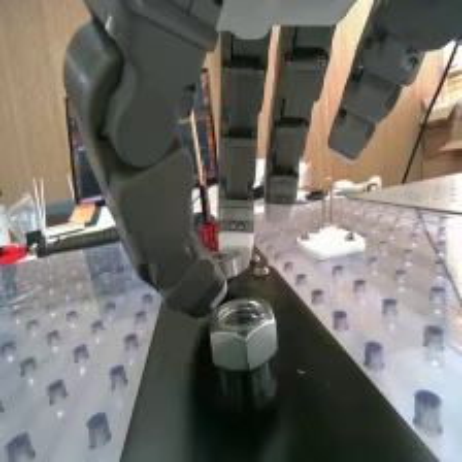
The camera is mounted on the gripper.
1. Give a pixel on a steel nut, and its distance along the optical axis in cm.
column 244, row 341, 7.4 cm
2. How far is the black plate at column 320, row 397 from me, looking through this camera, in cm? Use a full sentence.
The distance from the camera to the black plate at column 320, row 397 is 7.8 cm.
